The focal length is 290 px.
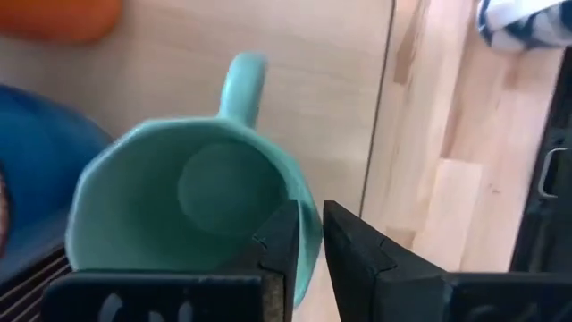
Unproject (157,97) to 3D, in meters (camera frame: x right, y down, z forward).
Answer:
(-0.085, -0.044, 0.189)

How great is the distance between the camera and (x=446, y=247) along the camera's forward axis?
0.271m

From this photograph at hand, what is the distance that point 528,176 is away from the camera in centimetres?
27.0

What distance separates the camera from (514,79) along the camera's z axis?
0.842 feet

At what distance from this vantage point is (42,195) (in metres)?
0.109

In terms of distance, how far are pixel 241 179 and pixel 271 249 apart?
0.104 m

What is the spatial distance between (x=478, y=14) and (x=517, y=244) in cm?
21.6

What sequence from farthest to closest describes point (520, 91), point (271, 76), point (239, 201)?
point (520, 91) > point (271, 76) > point (239, 201)

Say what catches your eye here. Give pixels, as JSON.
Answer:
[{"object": "handle", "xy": [240, 85]}]

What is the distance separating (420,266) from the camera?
2.37 inches

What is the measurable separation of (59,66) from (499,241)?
385 mm

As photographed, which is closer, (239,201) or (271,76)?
(239,201)

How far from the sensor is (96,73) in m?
0.184

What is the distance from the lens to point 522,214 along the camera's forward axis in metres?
0.274

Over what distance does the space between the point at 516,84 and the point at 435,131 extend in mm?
85

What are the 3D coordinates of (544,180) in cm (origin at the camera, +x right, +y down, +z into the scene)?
(23.0, 1.5, 25.6)

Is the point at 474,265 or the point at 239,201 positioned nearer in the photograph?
the point at 239,201

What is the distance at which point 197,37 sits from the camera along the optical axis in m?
0.187
